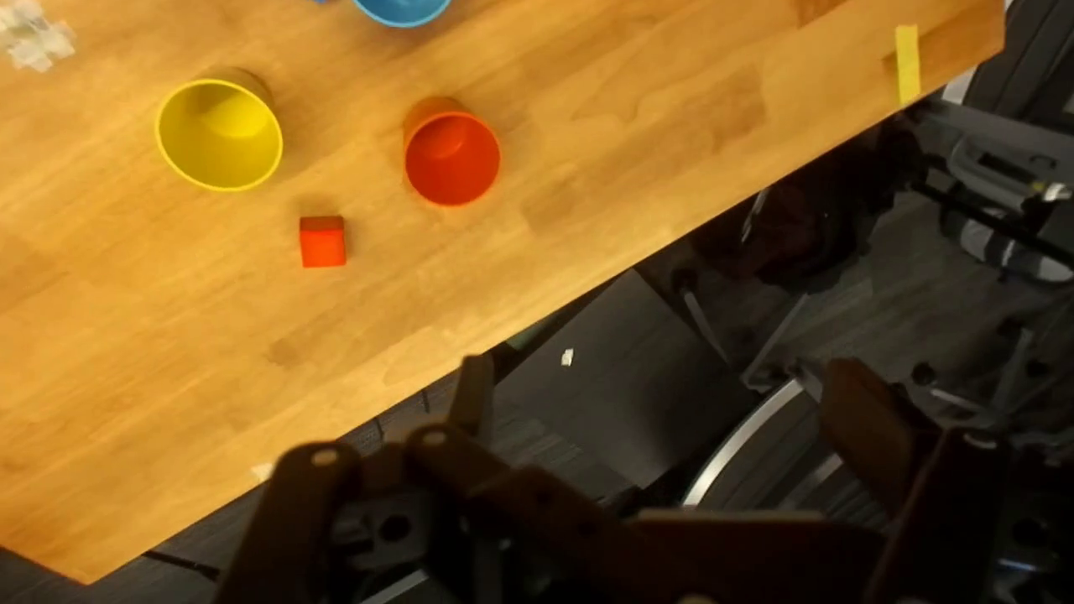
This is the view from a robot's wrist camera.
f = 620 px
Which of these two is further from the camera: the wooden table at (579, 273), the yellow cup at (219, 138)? the wooden table
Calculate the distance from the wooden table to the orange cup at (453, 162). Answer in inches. approximately 7.7 inches
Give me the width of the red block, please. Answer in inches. approximately 1.5 inches
